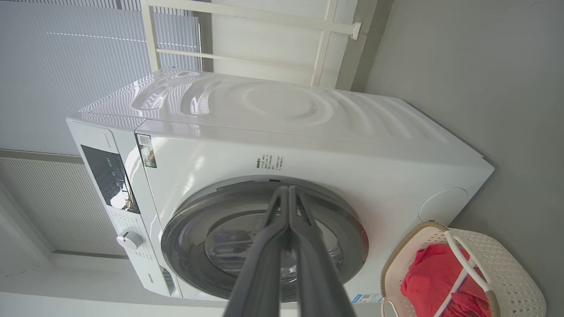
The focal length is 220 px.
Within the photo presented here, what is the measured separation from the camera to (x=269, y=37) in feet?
3.65

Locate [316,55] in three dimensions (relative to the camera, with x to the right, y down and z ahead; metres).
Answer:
(0.196, -0.560, 1.156)

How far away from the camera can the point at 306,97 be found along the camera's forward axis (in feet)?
1.87

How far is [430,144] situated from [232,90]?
477 millimetres

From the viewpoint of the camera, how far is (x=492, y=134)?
0.46 meters

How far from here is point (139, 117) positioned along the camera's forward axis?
40.7 cm

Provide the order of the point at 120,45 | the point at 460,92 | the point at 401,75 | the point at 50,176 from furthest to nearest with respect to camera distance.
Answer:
the point at 50,176 → the point at 120,45 → the point at 401,75 → the point at 460,92

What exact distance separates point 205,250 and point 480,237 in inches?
22.71

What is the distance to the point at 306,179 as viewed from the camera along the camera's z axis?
1.411 feet

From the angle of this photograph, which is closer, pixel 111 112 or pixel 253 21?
pixel 111 112

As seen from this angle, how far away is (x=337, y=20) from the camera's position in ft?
3.52

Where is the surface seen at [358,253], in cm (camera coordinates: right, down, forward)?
(18.3, 22.2, 50.2)

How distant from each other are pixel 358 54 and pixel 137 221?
3.689 feet

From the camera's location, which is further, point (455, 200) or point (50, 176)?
point (50, 176)

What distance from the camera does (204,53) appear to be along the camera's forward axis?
1141 millimetres

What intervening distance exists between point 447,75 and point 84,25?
61.19 inches

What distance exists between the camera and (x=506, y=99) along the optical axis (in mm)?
437

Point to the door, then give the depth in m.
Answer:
(189, 220), 0.431 m
